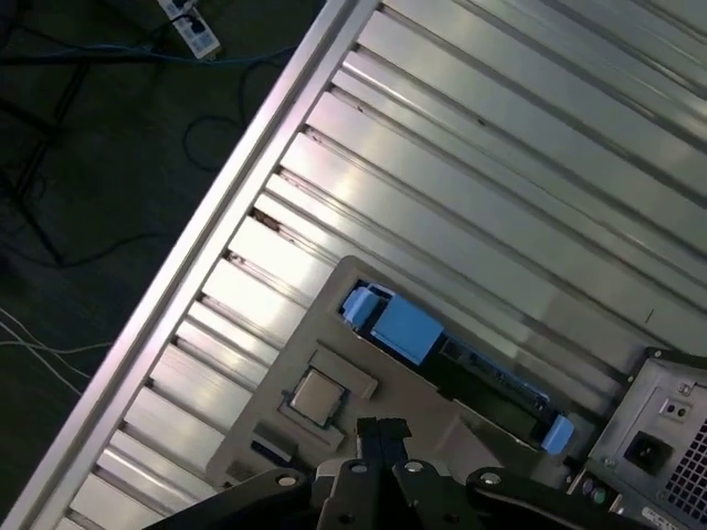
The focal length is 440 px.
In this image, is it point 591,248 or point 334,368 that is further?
point 591,248

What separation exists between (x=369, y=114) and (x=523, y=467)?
12.20 inches

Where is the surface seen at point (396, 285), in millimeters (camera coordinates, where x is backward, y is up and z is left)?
(-349, -12, -36)

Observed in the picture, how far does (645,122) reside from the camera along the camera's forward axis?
0.360 metres

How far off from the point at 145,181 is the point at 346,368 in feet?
3.518

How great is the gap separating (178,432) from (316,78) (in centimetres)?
30.6

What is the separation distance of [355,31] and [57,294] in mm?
1177

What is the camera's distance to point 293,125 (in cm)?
35.6

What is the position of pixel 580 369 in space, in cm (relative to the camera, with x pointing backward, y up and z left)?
(-35.3, -8.1, -18.6)

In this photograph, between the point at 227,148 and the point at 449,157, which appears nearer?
the point at 449,157

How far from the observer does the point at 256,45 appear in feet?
3.980

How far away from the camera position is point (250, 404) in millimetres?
340

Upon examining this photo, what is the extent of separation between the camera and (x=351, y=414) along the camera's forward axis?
0.338m

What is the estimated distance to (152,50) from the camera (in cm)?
118.6

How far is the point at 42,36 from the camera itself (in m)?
1.185

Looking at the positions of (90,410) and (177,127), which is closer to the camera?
(90,410)

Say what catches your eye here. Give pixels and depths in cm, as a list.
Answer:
- disk (475,369): 19.6 cm

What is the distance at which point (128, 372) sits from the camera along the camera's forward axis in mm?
350
